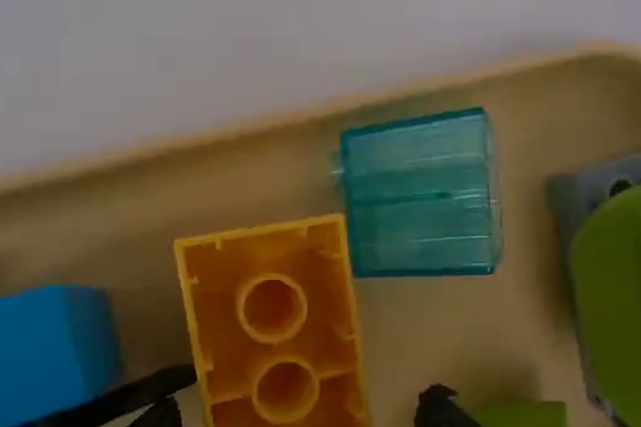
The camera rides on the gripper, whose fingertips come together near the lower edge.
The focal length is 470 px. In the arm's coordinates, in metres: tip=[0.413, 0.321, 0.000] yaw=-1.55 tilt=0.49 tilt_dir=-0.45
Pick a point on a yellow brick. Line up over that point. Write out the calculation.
Yellow brick: at (286, 373)
Where the gripper would land: (302, 421)
Offset right in the picture: about -0.004 m
Offset up in the picture: about 0.012 m
Picture right, in the arm's axes = (cos(yaw), sin(yaw)) = (cos(-1.55), sin(-1.55)) = (0.021, -1.000)
Picture up, in the arm's axes = (-sin(yaw), cos(yaw)) = (1.000, 0.021)
Move = offset right * picture right + offset up * picture up = -0.004 * (0.021, -1.000) + 0.012 * (1.000, 0.021) = (0.012, 0.004) m
New position = tip + move = (0.413, 0.321) + (0.012, 0.004) = (0.425, 0.325) m
Distance to move = sqrt(0.012^2 + 0.004^2) = 0.013 m
Already lined up (within 0.02 m)? 0.013 < 0.02, so yes
